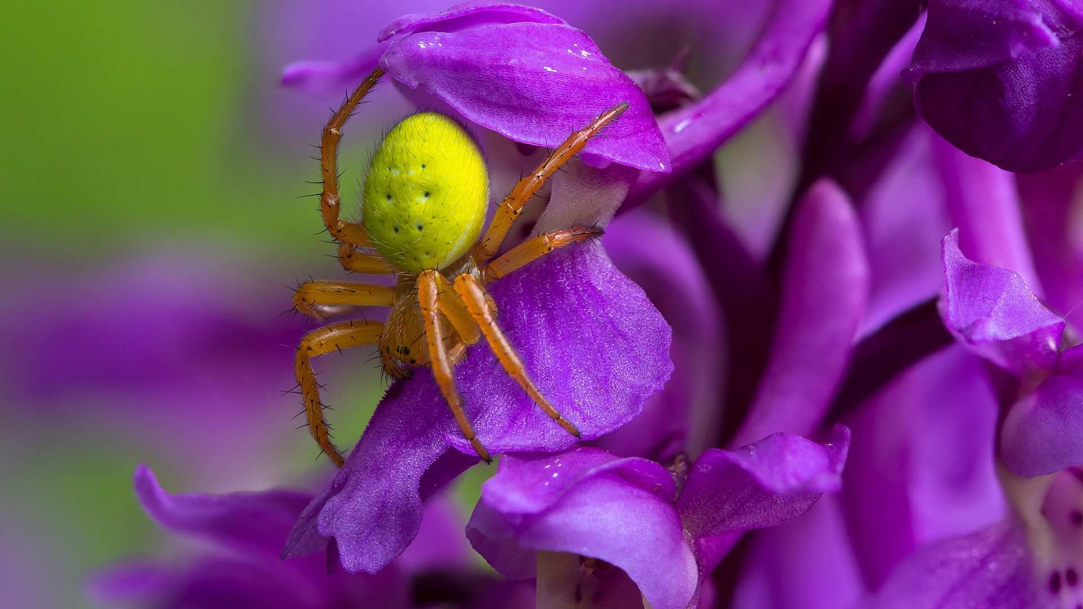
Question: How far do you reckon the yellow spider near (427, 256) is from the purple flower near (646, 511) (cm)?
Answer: 1.1cm

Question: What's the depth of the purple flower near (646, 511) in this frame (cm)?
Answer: 4.1cm

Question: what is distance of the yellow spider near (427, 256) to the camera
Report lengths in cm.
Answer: 4.7cm

